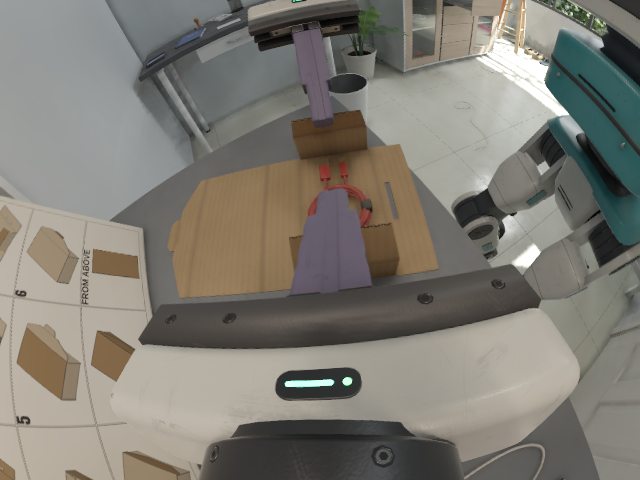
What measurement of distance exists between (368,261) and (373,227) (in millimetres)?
42

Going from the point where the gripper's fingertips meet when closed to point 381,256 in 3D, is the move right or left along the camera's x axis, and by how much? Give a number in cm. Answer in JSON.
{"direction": "right", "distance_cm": 4.0}

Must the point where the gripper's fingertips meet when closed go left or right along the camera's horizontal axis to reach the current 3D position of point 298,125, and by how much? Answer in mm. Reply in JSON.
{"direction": "left", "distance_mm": 35}

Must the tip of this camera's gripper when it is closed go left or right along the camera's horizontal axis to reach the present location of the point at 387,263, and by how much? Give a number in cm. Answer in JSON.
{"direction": "right", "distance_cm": 4.8}

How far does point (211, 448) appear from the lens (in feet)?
0.133

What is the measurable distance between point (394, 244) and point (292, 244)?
80 mm

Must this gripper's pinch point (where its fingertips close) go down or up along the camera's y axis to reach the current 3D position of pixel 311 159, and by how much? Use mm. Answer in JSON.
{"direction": "up", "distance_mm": 82}

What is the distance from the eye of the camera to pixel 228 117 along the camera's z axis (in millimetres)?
1855

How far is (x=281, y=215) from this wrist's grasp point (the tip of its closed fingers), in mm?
126

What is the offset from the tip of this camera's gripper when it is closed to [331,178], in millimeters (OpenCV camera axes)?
(3, -50, 126)

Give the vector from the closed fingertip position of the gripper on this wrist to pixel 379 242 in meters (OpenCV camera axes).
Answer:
(0.035, 0.030, -0.001)

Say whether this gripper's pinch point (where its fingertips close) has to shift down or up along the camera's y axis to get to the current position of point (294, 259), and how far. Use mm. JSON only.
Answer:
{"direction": "down", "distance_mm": 44}

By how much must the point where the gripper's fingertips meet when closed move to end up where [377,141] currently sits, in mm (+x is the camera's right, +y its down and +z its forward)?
(70, -110, 147)

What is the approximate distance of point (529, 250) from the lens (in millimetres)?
992

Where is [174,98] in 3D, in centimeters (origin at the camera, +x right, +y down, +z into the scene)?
(-76.1, -74.0, 112.2)

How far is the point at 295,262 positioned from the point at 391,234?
0.268ft

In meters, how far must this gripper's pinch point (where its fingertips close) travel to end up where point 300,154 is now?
0.170

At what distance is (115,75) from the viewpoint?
0.783m

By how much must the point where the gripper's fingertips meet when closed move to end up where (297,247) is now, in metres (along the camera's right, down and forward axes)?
(-0.029, 0.034, 0.001)

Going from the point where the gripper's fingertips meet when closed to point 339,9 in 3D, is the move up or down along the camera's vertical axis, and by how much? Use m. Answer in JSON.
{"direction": "up", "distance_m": 0.229}
